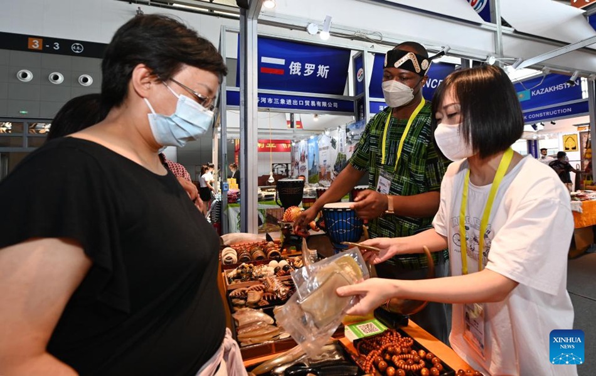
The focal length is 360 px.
Query: Give an estimate of the distance between the clear plastic bag at (320, 299) and the yellow lanyard at (487, 210). In m, please. Just the number.
Result: 0.406
Query: Width across the djembe drum at (341, 224), please. In m, please. Just the number.
Result: 0.126
Query: Tell me how long the name badge at (474, 327) is, end to end. In m, please. Just the number.
Result: 0.126
Query: Would you say the djembe drum at (341, 224) or the blue surgical face mask at (180, 122) is farther from the camera?
Result: djembe drum
